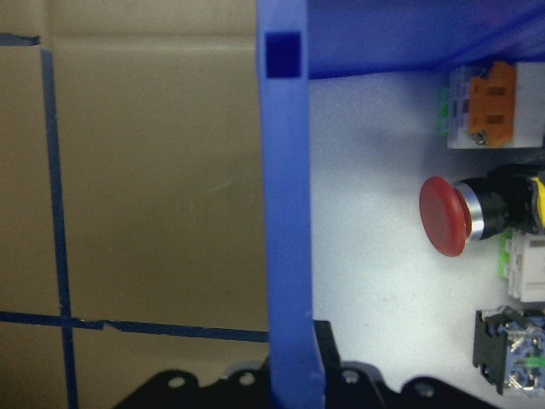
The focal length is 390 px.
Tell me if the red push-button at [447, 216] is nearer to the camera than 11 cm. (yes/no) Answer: no
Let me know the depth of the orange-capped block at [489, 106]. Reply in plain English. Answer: About 23.6 cm.
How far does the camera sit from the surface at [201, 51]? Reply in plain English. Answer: 30.3 cm.
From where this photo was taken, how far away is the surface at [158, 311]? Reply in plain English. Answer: About 34.1 cm from the camera.
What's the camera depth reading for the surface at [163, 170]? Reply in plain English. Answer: About 32.1 cm.
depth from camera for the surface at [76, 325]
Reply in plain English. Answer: Somewhere near 35.2 cm.
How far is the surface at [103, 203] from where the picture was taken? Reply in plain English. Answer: That's 33.1 cm.
